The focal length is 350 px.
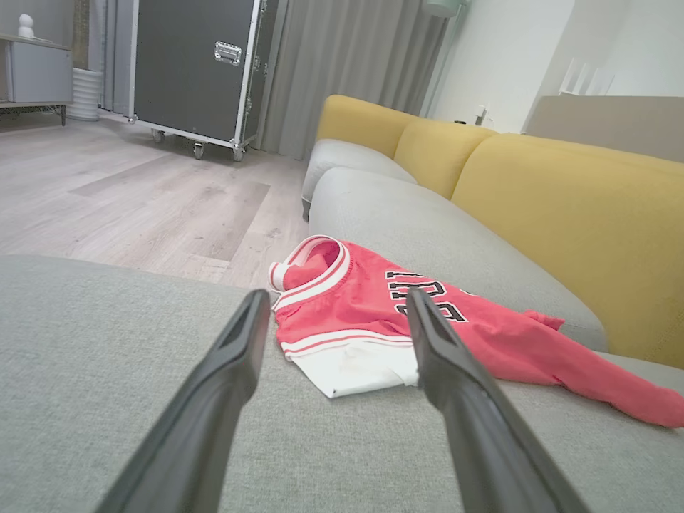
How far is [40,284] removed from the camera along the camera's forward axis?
292 mm

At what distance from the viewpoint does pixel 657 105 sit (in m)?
1.090

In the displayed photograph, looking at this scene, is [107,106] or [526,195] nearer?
[526,195]

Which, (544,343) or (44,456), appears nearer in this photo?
(44,456)

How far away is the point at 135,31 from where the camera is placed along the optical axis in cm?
205.8

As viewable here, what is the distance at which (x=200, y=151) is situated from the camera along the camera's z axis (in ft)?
7.766

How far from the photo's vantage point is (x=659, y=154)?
3.441ft

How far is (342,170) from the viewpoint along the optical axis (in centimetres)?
143.1

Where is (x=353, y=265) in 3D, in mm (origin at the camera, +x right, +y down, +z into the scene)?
(14, 11, 398)

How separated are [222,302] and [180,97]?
7.680 ft

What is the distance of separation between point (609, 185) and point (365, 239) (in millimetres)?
612

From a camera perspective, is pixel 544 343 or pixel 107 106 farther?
pixel 107 106

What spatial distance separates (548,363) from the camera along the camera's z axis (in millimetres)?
334

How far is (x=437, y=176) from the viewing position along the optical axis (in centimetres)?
178.6

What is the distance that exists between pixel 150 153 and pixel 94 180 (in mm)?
728

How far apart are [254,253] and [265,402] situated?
1114 mm

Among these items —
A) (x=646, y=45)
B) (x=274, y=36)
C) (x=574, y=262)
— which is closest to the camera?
(x=574, y=262)

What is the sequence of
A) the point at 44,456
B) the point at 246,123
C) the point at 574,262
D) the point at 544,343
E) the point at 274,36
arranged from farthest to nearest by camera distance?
the point at 274,36, the point at 246,123, the point at 574,262, the point at 544,343, the point at 44,456

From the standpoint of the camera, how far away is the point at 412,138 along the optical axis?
235.6 centimetres

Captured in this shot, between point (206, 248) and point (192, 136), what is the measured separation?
1407 mm

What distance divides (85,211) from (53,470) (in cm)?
137.2

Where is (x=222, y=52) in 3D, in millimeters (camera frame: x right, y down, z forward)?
(-728, -1248, 2146)

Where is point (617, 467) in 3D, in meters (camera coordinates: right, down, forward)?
(0.217, 0.166, 0.260)
